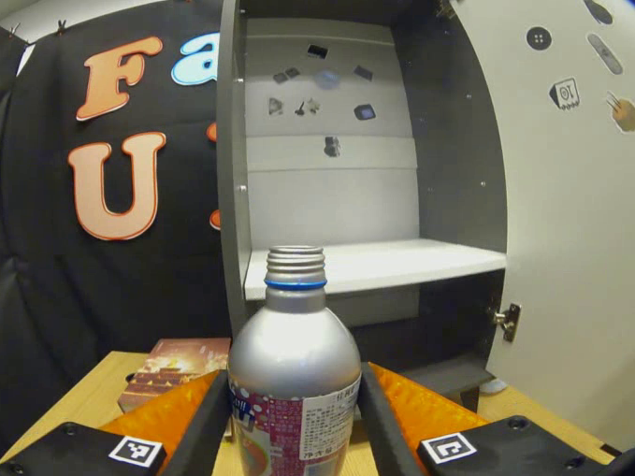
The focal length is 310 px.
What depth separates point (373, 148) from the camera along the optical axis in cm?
61.1

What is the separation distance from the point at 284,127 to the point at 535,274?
1.761 ft

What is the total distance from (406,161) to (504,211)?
0.302 meters

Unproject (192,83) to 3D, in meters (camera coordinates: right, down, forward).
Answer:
(-0.355, -0.510, 0.717)

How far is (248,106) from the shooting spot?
56.2 centimetres

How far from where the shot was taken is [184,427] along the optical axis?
0.082 m

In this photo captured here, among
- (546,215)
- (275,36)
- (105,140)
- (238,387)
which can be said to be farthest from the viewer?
(105,140)

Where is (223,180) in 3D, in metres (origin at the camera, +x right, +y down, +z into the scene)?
(-0.089, -0.062, 0.274)

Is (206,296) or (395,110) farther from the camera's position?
(206,296)

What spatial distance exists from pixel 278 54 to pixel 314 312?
67.1cm

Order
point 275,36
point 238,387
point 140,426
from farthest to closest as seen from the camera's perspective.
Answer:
1. point 275,36
2. point 238,387
3. point 140,426

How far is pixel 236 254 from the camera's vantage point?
0.283 m

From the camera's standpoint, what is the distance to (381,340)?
1.770ft

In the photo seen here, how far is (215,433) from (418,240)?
0.571 metres

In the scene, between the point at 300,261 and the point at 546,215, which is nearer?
the point at 300,261

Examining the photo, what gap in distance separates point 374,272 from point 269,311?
23.0 cm

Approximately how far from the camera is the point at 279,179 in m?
0.584

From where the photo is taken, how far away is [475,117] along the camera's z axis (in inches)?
15.86

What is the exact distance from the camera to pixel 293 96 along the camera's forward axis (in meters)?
0.579

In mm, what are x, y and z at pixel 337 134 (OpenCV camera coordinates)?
(43, -247, 602)

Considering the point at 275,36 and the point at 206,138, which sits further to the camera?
the point at 206,138

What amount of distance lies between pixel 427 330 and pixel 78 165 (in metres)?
1.034

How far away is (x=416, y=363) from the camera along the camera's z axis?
443 millimetres
